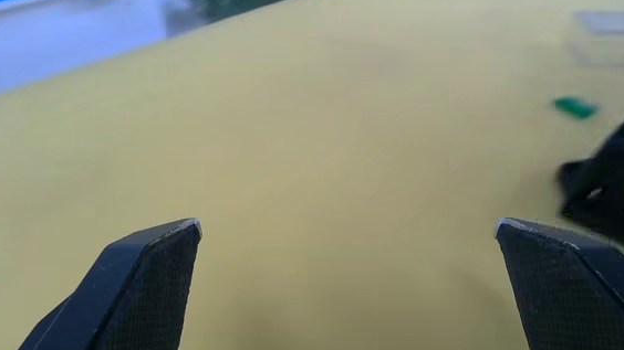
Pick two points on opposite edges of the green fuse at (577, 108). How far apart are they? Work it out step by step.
Real span ≈ 2.1 cm
Endpoints: (556, 99), (592, 115)
Span in the image = √((592 - 556)² + (115 - 99)²) = 39 px
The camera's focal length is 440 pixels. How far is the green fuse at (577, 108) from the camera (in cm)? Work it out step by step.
Distance from the camera = focal length · real span / span in the image = 440 · 2.1 / 39 = 23.7 cm
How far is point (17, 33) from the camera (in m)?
0.297
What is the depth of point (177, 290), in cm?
8.7
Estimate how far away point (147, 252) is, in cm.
7.4
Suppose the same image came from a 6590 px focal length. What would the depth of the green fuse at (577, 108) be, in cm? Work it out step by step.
Distance from the camera = focal length · real span / span in the image = 6590 · 2.1 / 39 = 354.8 cm
